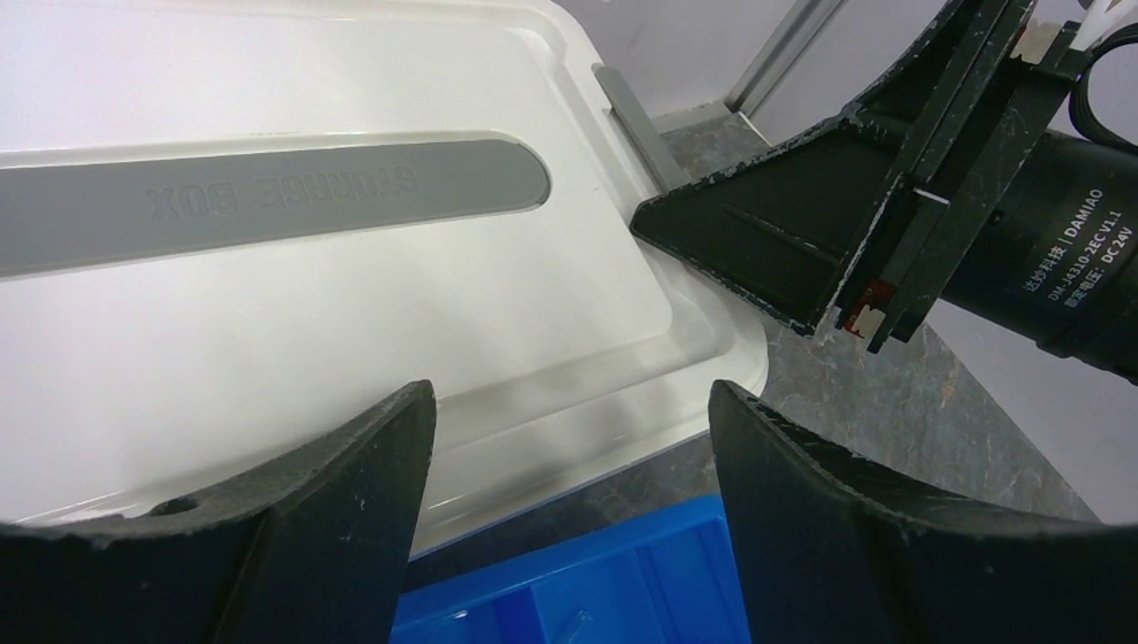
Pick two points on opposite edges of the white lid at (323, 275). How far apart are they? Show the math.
Real span ≈ 18.8 cm
Opposite edges: (19, 275), (694, 275)
Span in pixels = 694 - 19 = 675 px
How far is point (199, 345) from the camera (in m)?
0.138
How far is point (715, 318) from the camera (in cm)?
20.6
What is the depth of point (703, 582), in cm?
26.1
